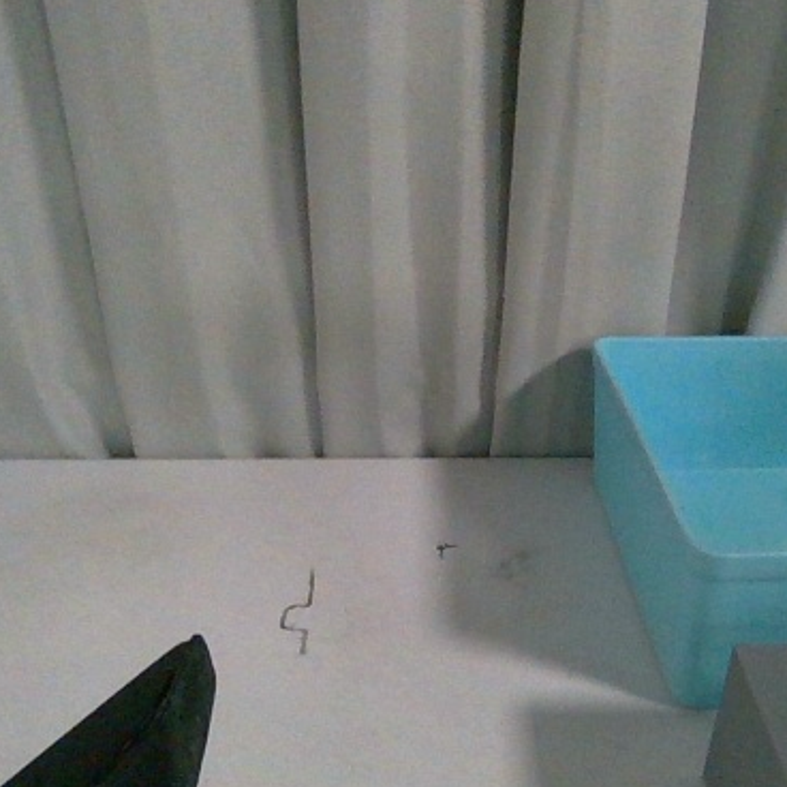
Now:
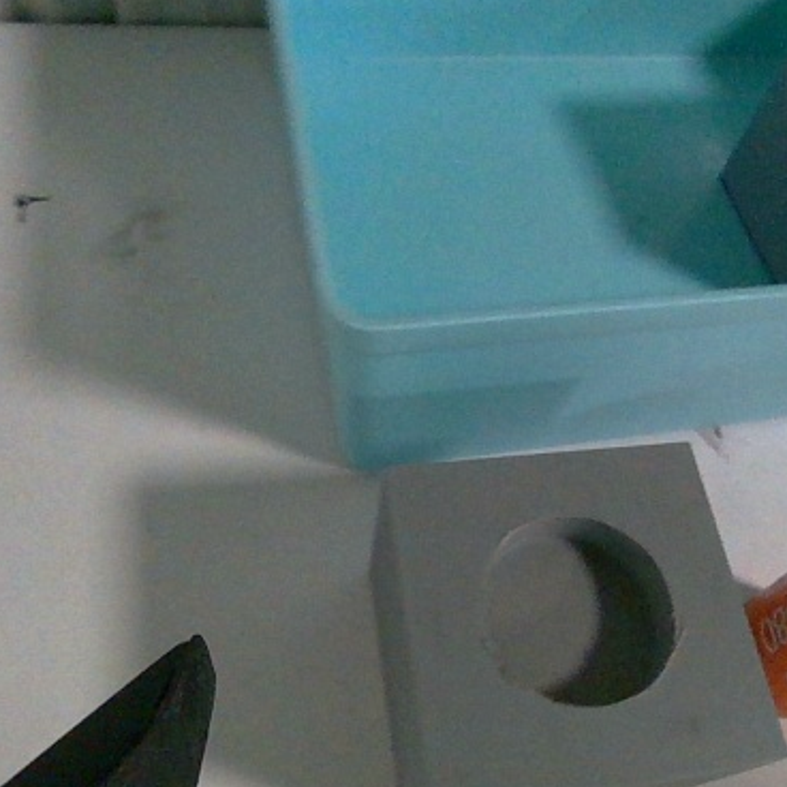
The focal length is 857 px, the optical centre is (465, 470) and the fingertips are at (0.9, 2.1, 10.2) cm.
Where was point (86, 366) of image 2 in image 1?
[487, 638]
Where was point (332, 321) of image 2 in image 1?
[694, 554]
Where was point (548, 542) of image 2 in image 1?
out of view
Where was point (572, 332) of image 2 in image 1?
out of view
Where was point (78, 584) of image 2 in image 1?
[493, 766]
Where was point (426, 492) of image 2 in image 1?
[765, 659]
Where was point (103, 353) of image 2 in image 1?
[498, 631]
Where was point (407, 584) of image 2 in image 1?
[763, 704]
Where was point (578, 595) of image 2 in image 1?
out of view
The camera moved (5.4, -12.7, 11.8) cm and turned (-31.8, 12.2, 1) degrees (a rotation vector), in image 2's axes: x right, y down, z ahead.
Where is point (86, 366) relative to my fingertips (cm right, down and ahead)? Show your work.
Same point in image 1: (487, 638)
Lens distortion: small
Corrected for the turn = (487, 638) rotated by (31.8, -12.2, -1) degrees = (293, 144)
Shift in y = 144 − 366 = -222 px
Pixels from centre = 144 − 470 = -326 px
Depth = (focal length × move down − pixels from centre × move ahead) / shift = (857 × (-12.7) − (-326) × 11.8) / (-222) = (-10883.9 − (-3846.8)) / (-222) = -7037.1 / (-222) = 31.7 cm
Right of the camera = (x − centre x) × depth / focal length = (86 − 465) × 31.7 / 857 = -14.0 cm
Down from the camera = (y − centre y) × depth / focal length = (366 − 470) × 31.7 / 857 = -3.8 cm
Offset = (right, down, depth) − fingertips = (-14.0, -3.8, 31.7) − (0.9, 2.1, 10.2) = (-14.9, -5.9, 21.5) cm
Between the fingers? no
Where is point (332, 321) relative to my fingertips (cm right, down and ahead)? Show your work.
Same point in image 1: (694, 554)
Lens distortion: small
Corrected for the turn = (694, 554) rotated by (31.8, -12.2, -1) degrees = (513, 49)
Shift in y = 49 − 321 = -272 px
Pixels from centre = 49 − 470 = -421 px
Depth = (focal length × move down − pixels from centre × move ahead) / shift = (857 × (-12.7) − (-421) × 11.8) / (-272) = (-10883.9 − (-4967.8)) / (-272) = -5916.1 / (-272) = 21.8 cm
Right of the camera = (x − centre x) × depth / focal length = (332 − 465) × 21.8 / 857 = -3.4 cm
Down from the camera = (y − centre y) × depth / focal length = (321 − 470) × 21.8 / 857 = -3.8 cm
Offset = (right, down, depth) − fingertips = (-3.4, -3.8, 21.8) − (0.9, 2.1, 10.2) = (-4.3, -5.9, 11.6) cm
Between the fingers? no
